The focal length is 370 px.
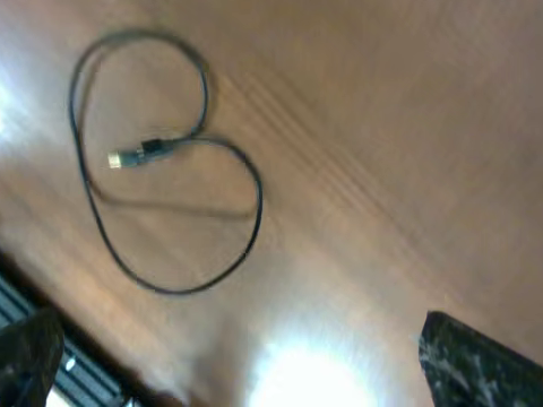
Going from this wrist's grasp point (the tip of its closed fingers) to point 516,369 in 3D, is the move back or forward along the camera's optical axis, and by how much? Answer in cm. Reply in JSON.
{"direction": "back", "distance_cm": 2.7}

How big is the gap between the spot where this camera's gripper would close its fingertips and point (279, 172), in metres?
0.30

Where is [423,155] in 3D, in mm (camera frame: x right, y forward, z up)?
(155, 389, 49)

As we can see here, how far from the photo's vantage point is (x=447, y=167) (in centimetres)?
39.0

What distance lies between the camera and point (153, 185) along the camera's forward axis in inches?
15.48

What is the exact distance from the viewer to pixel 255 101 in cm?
38.5

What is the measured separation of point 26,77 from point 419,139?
0.43 m

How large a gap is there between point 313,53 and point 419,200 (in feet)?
0.61

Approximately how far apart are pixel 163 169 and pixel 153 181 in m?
0.02

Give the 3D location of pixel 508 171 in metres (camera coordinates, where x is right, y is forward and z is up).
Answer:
(0.240, 0.391, 0.033)

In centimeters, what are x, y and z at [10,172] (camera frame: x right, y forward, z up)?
(-29.6, 39.3, 3.5)

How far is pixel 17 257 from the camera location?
0.40m

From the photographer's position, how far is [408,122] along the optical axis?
1.267 ft

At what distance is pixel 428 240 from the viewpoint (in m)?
0.40

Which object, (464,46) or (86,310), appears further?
(86,310)

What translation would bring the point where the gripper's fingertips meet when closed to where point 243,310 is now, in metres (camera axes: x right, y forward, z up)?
(-0.023, 0.311, -0.084)

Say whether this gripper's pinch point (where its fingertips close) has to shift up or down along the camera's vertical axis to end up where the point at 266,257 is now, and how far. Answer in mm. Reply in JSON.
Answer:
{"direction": "down", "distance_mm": 24}

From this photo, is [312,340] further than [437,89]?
Yes

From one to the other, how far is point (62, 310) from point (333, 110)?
379mm

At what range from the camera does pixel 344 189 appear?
0.39 m

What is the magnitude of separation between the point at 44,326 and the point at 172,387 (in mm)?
384

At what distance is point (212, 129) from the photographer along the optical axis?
0.39 m

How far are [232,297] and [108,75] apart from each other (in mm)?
278

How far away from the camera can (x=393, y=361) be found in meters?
0.41

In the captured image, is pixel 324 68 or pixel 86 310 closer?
pixel 324 68
